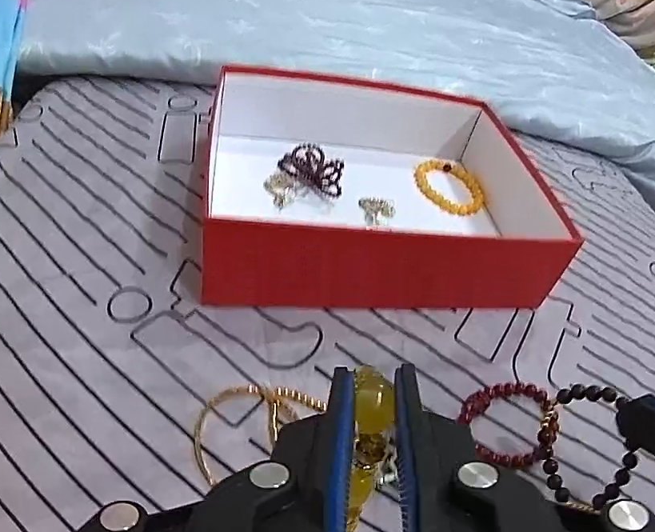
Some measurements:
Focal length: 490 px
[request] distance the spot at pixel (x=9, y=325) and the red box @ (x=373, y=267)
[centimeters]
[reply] 20.8
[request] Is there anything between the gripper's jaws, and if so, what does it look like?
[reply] Yes, there is a piece with shiny, translucent yellow beads between the jaws.
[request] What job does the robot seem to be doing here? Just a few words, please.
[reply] Sorting jewellery into a box
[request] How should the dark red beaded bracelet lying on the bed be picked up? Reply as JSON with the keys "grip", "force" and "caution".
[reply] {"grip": "pinch a few beads on one side of the loop", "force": "gentle", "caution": "lift slowly so it doesn't snag the bracelet beside it or strain the string"}
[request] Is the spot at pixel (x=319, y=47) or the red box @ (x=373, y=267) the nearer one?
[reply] red box @ (x=373, y=267)
